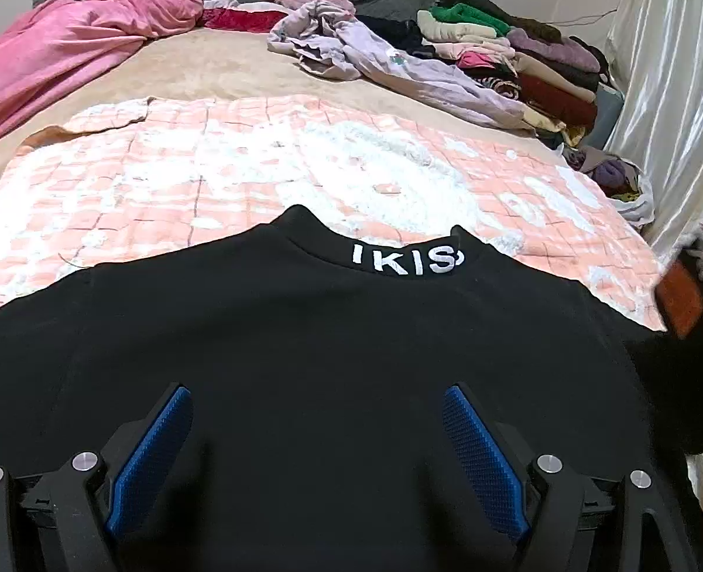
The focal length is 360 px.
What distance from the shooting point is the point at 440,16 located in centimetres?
140.4

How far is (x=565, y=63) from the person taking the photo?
4.313ft

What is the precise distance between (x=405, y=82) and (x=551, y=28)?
146.7 centimetres

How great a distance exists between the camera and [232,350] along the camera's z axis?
0.511ft

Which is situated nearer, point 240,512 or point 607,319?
point 240,512

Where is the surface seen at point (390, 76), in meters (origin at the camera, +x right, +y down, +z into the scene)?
(0.094, -0.454, 0.689)

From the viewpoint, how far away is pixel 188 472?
115mm

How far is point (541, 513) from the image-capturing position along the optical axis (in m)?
0.052

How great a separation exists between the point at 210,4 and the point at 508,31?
4.512ft

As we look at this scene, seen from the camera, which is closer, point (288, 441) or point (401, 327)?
point (288, 441)

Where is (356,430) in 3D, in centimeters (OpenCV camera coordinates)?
(0.3, 6.2, 14.8)

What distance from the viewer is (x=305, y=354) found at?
0.167 metres

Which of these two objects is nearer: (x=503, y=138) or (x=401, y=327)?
(x=401, y=327)

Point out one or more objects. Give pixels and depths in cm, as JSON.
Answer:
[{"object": "bed", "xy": [176, 68], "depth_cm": 57.6}]

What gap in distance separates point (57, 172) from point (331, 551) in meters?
0.367

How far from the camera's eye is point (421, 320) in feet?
0.666

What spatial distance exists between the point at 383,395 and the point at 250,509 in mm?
80

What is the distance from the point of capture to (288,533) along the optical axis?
0.353 ft
